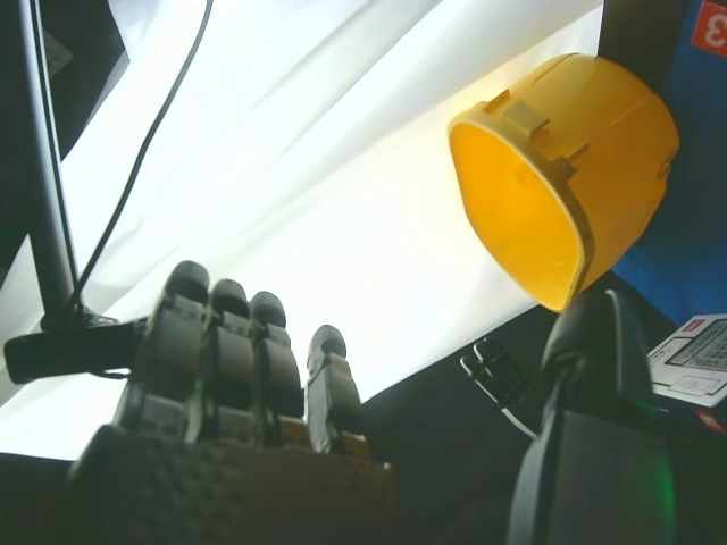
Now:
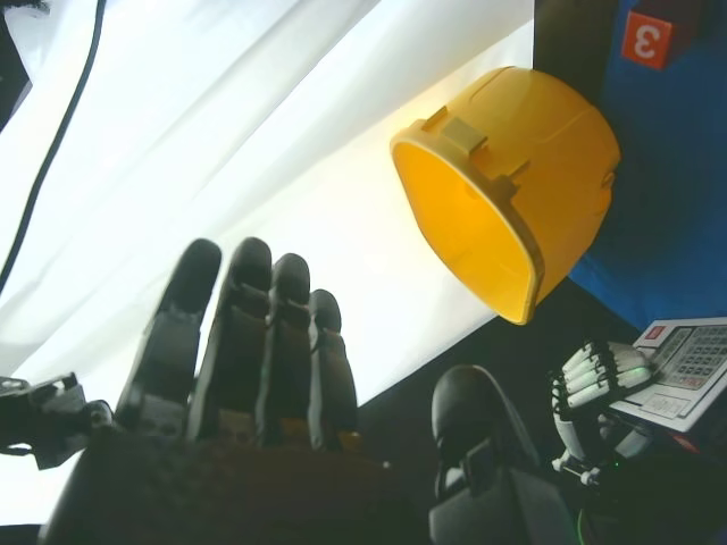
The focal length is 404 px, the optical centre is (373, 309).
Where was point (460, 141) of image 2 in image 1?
[522, 122]
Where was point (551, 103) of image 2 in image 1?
[613, 90]
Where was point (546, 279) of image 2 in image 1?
[594, 266]
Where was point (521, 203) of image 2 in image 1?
[578, 186]
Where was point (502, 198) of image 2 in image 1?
[559, 179]
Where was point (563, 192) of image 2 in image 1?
[619, 178]
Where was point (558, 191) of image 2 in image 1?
[613, 176]
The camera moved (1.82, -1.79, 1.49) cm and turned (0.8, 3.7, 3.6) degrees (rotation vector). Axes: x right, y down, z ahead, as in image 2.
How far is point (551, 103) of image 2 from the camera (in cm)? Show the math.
Match in image 1: (613, 90)
Lens distortion: too large to triangulate
Estimated depth ≈ 25.7 cm
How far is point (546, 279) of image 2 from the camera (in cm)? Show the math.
Match in image 1: (594, 266)
Lens distortion: too large to triangulate
Estimated depth ≈ 28.0 cm
